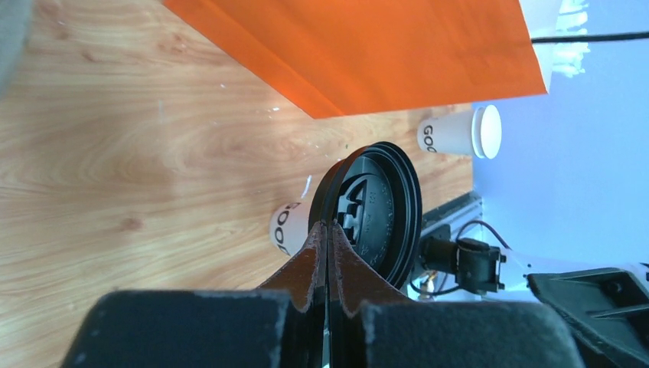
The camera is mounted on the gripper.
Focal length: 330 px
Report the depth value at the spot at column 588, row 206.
~72.3 centimetres
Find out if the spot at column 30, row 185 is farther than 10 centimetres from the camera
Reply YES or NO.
YES
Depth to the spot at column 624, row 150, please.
~66.5 centimetres
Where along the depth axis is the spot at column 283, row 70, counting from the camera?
~34.4 centimetres
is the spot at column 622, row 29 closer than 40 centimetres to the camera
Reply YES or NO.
NO
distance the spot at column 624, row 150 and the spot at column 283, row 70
~72.5 centimetres
